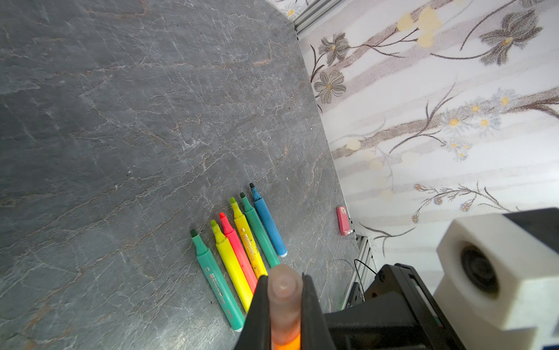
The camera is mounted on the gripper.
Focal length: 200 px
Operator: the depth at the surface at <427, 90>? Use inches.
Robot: 21.1 in
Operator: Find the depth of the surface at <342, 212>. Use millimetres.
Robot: 563 mm
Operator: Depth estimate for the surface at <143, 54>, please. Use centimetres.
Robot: 21.1 cm
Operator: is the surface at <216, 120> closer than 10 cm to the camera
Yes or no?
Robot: no
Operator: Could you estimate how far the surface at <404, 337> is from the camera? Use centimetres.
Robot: 11.9 cm
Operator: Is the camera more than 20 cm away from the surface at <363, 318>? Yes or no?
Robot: no
